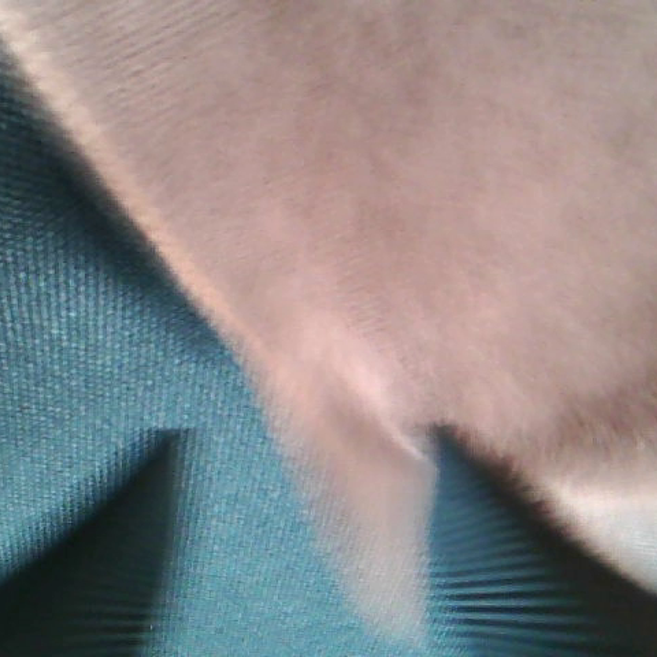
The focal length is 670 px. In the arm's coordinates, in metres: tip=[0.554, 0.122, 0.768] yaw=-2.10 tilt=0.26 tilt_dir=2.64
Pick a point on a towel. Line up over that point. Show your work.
Towel: at (415, 201)
Going straight down, the gripper lands at: (299, 356)
Error right in the picture ≈ 0.020 m
Error up in the picture ≈ 0.036 m
Picture right, in the arm's axes = (cos(yaw), sin(yaw)) = (cos(-2.10), sin(-2.10)) = (-0.505, -0.863)
Picture up, in the arm's axes = (-sin(yaw), cos(yaw)) = (0.863, -0.505)
Move = error right × picture right + error up × picture up = 0.020 × (-0.505, -0.863) + 0.036 × (0.863, -0.505) = (0.021, -0.035) m
Goal = tip + move = (0.554, 0.122) + (0.021, -0.035) = (0.575, 0.087) m
Length of the move = √(0.021² + (-0.035)²) = 0.041 m
Lined up already (within 0.02 m)? 0.041 ≥ 0.02, so no
